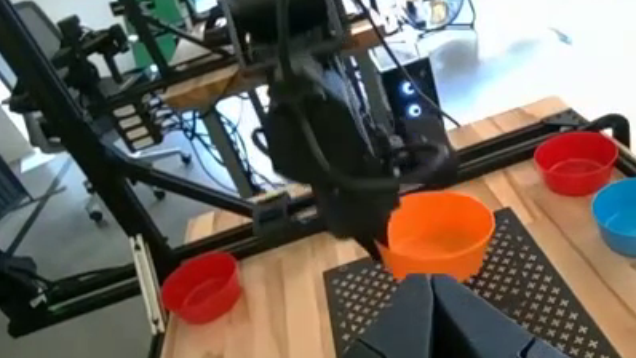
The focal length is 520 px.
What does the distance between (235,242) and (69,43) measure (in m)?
1.299

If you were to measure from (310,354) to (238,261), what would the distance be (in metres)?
0.272

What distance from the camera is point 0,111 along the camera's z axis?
408.6 centimetres

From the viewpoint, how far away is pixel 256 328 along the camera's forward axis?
732mm

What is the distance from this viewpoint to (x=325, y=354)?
25.43 inches

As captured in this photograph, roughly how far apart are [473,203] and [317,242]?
414mm

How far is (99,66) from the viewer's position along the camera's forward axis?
2.029m

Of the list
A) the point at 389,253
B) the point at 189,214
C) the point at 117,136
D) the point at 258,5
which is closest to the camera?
the point at 258,5

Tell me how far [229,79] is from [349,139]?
5.048ft

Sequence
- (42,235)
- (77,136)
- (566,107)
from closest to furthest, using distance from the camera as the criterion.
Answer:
1. (77,136)
2. (566,107)
3. (42,235)

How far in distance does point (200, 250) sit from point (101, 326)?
1.663m

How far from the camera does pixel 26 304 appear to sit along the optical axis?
89.9 centimetres

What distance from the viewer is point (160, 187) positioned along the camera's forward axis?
32.00 inches

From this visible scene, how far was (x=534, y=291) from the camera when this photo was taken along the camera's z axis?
441 millimetres

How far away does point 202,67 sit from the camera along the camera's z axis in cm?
191.5

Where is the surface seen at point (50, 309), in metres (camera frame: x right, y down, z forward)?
(-0.439, 0.218, 0.918)

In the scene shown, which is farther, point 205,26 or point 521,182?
point 205,26

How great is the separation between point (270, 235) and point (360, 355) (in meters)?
0.819

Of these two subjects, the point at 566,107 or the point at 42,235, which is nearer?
the point at 566,107

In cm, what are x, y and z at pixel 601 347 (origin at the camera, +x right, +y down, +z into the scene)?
(22.0, 13.1, 37.1)

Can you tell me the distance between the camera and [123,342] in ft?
7.188

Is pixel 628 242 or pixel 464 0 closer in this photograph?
pixel 628 242

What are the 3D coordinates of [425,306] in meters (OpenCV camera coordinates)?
(0.018, 0.022, 0.086)
